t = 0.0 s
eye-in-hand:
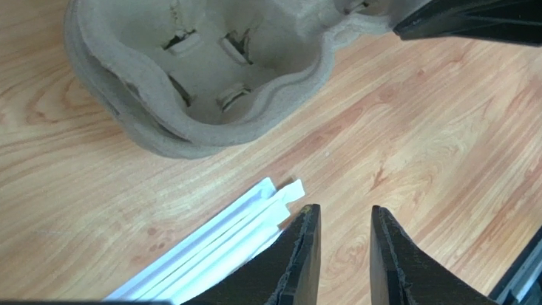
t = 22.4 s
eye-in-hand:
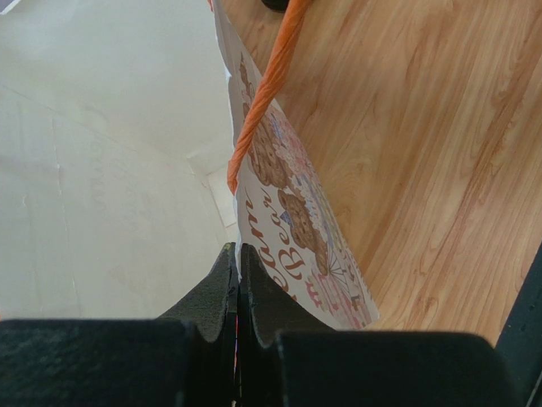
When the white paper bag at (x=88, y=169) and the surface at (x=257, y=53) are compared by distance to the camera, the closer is the white paper bag at (x=88, y=169).
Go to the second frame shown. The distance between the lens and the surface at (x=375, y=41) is 429 mm.
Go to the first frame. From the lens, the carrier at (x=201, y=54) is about 279 mm away.
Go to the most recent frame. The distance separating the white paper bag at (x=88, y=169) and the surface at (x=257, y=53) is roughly 329 mm.
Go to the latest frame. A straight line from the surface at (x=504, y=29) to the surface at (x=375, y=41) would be 122 mm long.
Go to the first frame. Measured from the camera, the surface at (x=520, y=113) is 528 mm away.
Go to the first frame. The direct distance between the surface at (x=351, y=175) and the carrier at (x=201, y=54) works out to 176 mm.
